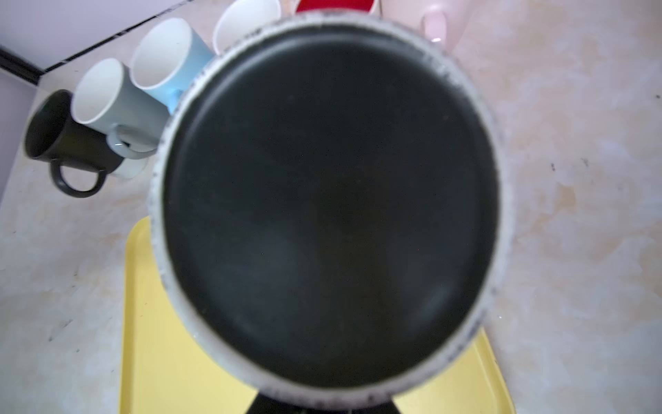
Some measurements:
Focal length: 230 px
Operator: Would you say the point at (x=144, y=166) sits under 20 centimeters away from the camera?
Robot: no
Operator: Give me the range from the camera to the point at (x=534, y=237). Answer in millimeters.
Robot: 191 millimeters
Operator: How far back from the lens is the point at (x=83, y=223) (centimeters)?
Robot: 37.8 centimeters
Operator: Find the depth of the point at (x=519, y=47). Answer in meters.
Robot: 0.232 meters
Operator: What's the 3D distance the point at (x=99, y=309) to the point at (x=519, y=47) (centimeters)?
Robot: 59.0 centimeters
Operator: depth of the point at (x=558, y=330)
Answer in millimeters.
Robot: 173 millimeters
